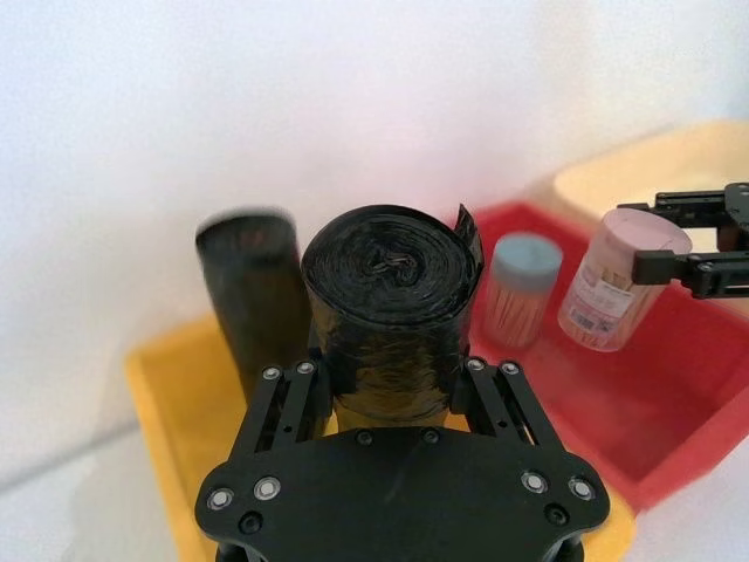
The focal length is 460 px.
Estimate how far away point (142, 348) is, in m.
0.30
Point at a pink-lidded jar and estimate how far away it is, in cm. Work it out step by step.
Position in the image: (604, 307)
Opposite edges: (574, 338), (658, 217)
Apparent size = √((658 − 574)² + (338 − 217)²) = 147 px
Actual size ≈ 8.6 cm
Distance from the camera = focal length × actual size / apparent size = 460 × 8.6 / 147 = 26.9 cm
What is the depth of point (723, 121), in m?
0.61
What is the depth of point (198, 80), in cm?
24.3
